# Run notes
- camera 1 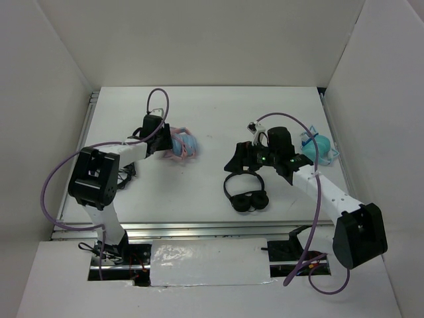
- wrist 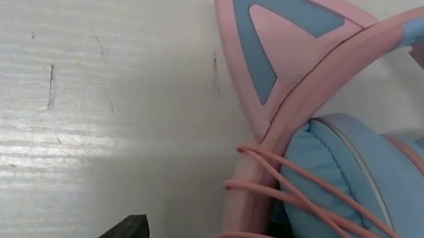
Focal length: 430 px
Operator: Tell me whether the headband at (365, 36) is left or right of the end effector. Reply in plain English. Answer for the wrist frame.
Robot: Should be right.
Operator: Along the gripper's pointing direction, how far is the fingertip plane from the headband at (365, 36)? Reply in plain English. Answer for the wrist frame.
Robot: 0.035 m ahead.
